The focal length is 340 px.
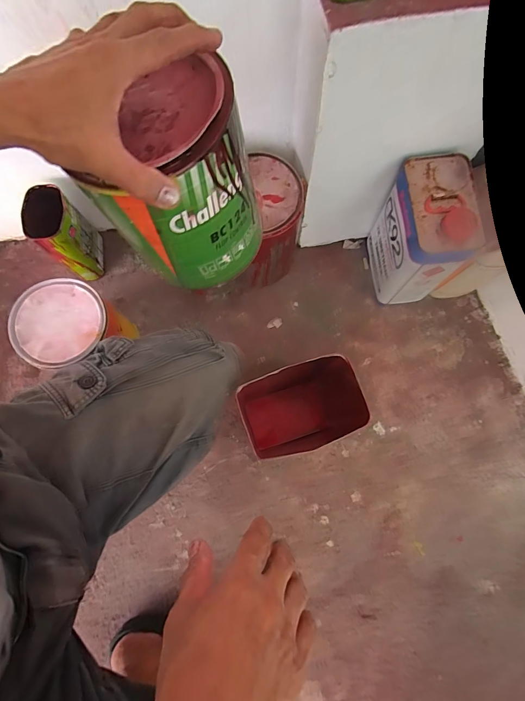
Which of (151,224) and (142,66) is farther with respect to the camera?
(151,224)

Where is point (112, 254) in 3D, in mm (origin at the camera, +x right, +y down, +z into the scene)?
(-333, -213, 766)

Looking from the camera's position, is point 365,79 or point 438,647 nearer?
point 365,79

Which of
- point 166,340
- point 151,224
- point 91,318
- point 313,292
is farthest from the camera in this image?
point 313,292

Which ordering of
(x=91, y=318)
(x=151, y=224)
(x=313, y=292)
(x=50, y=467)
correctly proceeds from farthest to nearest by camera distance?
(x=313, y=292) > (x=91, y=318) > (x=50, y=467) > (x=151, y=224)

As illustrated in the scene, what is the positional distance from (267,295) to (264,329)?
7.5 cm

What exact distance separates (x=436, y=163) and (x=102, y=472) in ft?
2.161

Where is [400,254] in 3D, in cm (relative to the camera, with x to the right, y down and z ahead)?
(23.8, -16.4, 59.4)

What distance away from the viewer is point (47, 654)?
1.032 ft

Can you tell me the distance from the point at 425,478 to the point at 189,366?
0.523 meters

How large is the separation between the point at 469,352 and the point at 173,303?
641 mm

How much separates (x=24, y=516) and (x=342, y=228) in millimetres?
702

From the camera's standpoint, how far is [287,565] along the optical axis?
0.275m

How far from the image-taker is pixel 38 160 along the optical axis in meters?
0.569

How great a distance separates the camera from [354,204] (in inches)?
25.98

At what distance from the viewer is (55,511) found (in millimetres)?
349

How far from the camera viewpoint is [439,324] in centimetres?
73.8

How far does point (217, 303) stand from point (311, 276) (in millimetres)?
216

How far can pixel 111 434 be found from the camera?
408mm

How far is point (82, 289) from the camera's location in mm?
589

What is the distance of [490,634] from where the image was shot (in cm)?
59.9

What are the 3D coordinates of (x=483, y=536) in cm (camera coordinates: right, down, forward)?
(41.4, 34.9, 64.6)
